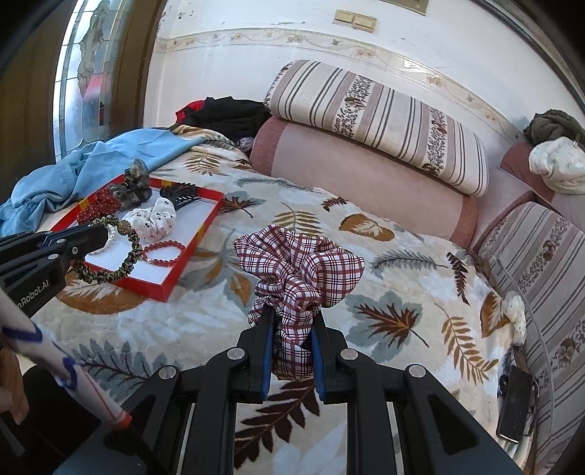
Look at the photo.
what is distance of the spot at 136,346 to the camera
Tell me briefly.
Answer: The spot at 136,346 is at a depth of 17.9 centimeters.
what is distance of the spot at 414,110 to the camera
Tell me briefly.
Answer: The spot at 414,110 is at a depth of 53.3 centimeters.
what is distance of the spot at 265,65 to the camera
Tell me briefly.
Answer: The spot at 265,65 is at a depth of 72.7 centimeters.
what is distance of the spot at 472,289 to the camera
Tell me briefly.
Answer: The spot at 472,289 is at a depth of 40.8 centimeters.
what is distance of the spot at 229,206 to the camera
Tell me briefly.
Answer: The spot at 229,206 is at a depth of 44.4 centimeters.
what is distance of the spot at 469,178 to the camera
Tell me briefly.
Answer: The spot at 469,178 is at a depth of 47.5 centimeters.
